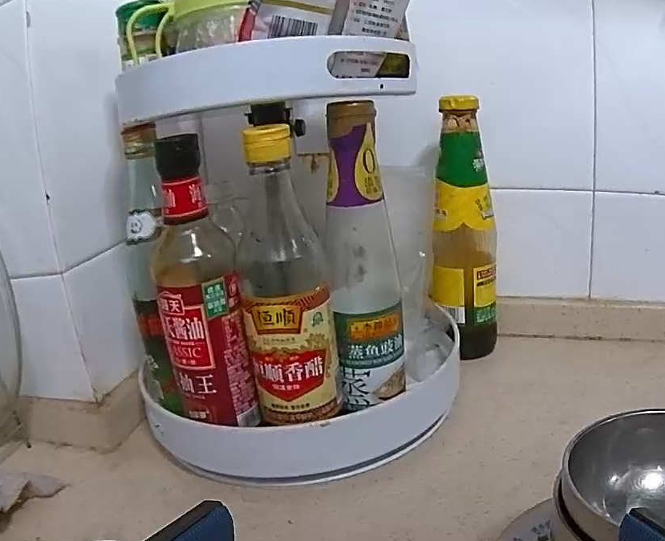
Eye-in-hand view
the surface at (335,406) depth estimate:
44.5 cm
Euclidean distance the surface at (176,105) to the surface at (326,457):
27.5 cm
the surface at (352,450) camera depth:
43.7 cm
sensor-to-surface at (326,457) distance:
43.3 cm
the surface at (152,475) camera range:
48.0 cm
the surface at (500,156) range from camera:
62.5 cm
